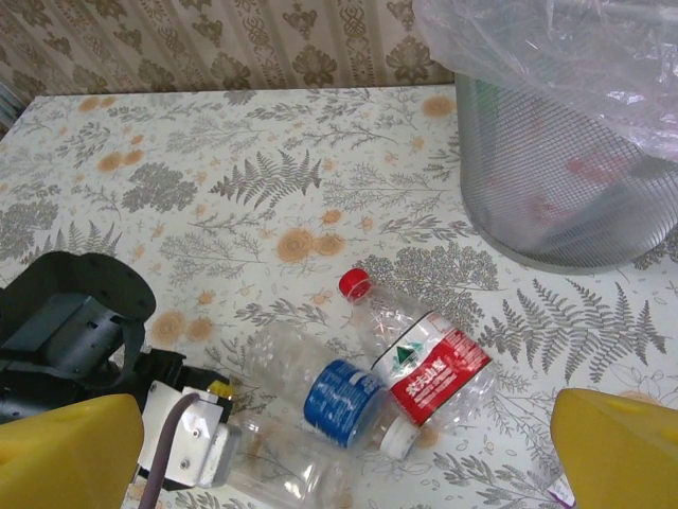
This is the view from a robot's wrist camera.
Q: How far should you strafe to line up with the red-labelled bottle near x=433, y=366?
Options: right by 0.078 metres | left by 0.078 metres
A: right by 0.078 metres
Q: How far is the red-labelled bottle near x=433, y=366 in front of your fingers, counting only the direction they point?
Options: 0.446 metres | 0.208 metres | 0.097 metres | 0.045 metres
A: 0.208 metres
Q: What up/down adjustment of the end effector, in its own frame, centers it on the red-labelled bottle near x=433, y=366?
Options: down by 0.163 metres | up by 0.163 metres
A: down by 0.163 metres
